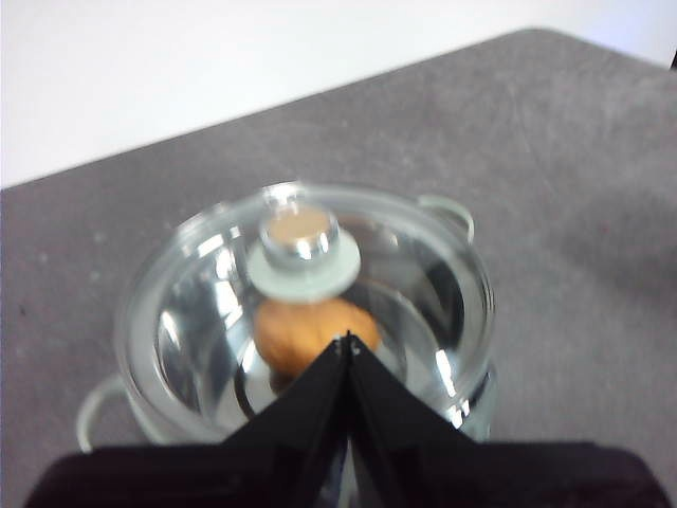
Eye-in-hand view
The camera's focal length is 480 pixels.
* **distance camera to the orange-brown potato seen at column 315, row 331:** 34.6 centimeters
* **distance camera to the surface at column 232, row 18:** 70.7 centimeters
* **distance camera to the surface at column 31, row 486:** 37.3 centimeters
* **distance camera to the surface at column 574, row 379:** 41.0 centimeters
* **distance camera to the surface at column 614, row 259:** 51.0 centimeters
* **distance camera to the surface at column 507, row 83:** 83.4 centimeters
